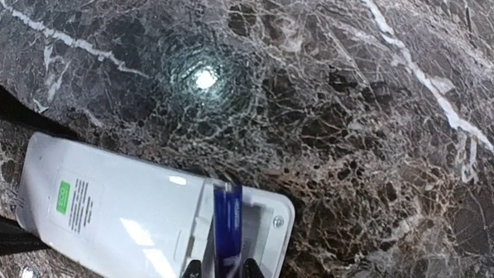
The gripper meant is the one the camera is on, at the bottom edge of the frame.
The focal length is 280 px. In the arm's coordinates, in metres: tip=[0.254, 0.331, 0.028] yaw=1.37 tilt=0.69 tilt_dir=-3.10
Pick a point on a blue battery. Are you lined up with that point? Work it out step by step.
Blue battery: at (227, 194)
Going straight down, the gripper lands at: (224, 269)
Offset right in the image ~ 0.003 m
Offset up in the image ~ 0.029 m
Image right, in the arm's axes = (cos(yaw), sin(yaw)) = (cos(1.37), sin(1.37)) = (0.199, 0.980)
Image up, in the arm's axes = (-sin(yaw), cos(yaw)) = (-0.980, 0.199)
Move = offset right * image right + offset up * image up = 0.003 * (0.199, 0.980) + 0.029 * (-0.980, 0.199) = (-0.028, 0.009) m
New position = tip + move = (0.254, 0.331) + (-0.028, 0.009) = (0.226, 0.340) m
Distance to move = sqrt((-0.028)**2 + 0.009**2) = 0.029 m
Lined up (within 0.02 m)? 0.029 >= 0.02, so no
